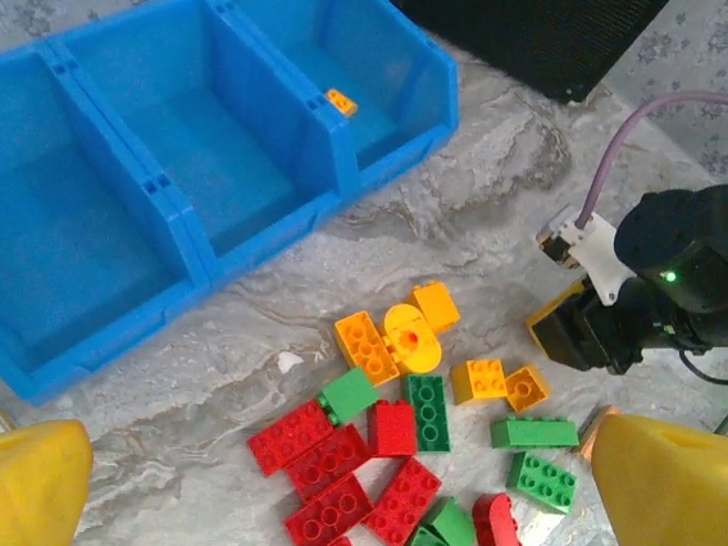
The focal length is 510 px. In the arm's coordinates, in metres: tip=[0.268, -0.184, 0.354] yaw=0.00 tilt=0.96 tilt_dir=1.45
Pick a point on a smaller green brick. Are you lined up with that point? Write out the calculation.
Smaller green brick: at (535, 477)
Spot straight below the gripper: (264, 511)
Offset right in the picture ≈ 0.222 m
Offset up in the picture ≈ 0.026 m
Picture right, in the arm's axes = (cos(yaw), sin(yaw)) = (cos(0.00), sin(0.00)) = (1.000, 0.000)
Picture up, in the arm's axes = (-sin(yaw), cos(yaw)) = (0.000, 1.000)
Move = offset right · picture right + offset up · picture up = 0.222 · (1.000, 0.000) + 0.026 · (0.000, 1.000) = (0.222, 0.026) m
New position = tip + move = (0.268, -0.184) + (0.222, 0.026) = (0.490, -0.158) m
Length of the move = √(0.222² + 0.026²) = 0.224 m
Lined up (within 0.02 m)? 0.224 ≥ 0.02, so no
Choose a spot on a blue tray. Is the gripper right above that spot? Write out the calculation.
Blue tray: at (113, 167)
Spot straight below the gripper: (264, 511)
Offset right in the picture ≈ -0.140 m
Offset up in the picture ≈ 0.243 m
Picture right, in the arm's axes = (cos(yaw), sin(yaw)) = (cos(0.00), sin(0.00)) = (1.000, 0.000)
Picture up, in the arm's axes = (-sin(yaw), cos(yaw)) = (0.000, 1.000)
Move = offset right · picture right + offset up · picture up = -0.140 · (1.000, 0.000) + 0.243 · (0.000, 1.000) = (-0.140, 0.243) m
New position = tip + move = (0.268, -0.184) + (-0.140, 0.243) = (0.128, 0.059) m
Length of the move = √((-0.140)² + 0.243²) = 0.280 m
Lined up (within 0.02 m)? 0.280 ≥ 0.02, so no
